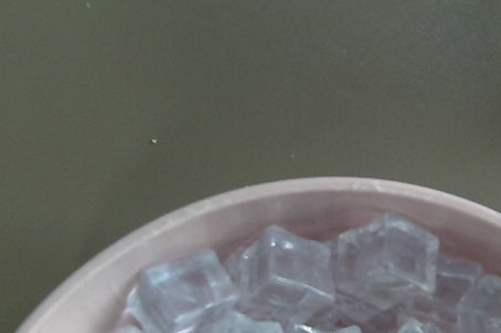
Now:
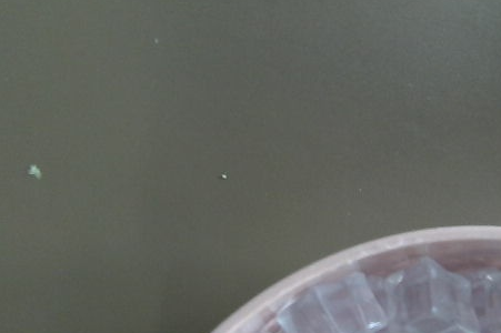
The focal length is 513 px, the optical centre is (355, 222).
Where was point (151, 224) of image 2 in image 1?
[78, 186]
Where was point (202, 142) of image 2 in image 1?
[132, 104]
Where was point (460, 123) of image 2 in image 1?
[394, 89]
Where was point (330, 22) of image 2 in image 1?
out of view
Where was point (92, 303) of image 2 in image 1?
[16, 264]
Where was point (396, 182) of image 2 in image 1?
[327, 147]
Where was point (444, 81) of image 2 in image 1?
[379, 47]
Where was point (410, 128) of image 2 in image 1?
[343, 93]
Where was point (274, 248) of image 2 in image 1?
hidden
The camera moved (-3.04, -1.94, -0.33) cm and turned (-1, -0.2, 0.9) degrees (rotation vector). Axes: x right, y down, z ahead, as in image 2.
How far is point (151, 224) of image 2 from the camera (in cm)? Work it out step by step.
Same point in image 1: (78, 186)
Lens distortion: small
Without the rotation = (78, 186) rotated by (1, 0.2, -0.9) degrees = (79, 181)
Shift in x = 79 − 151 = -72 px
Pixels from centre = 79 − 355 = -276 px
Depth = (focal length × move right − pixels from centre × move ahead) ÷ shift = (513 × (-3.04) − (-276) × (-0.33)) ÷ (-72) = (-1559.52 − 91.08) ÷ (-72) = -1650.6 ÷ (-72) = 22.9 cm
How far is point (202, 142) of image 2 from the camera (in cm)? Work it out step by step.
Same point in image 1: (132, 104)
Lens distortion: small
Without the rotation = (132, 104) rotated by (1, 0.2, -0.9) degrees = (131, 98)
Shift in x = 131 − 202 = -71 px
Pixels from centre = 131 − 355 = -224 px
Depth = (focal length × move right − pixels from centre × move ahead) ÷ shift = (513 × (-3.04) − (-224) × (-0.33)) ÷ (-71) = (-1559.52 − 73.92) ÷ (-71) = -1633.44 ÷ (-71) = 23.0 cm
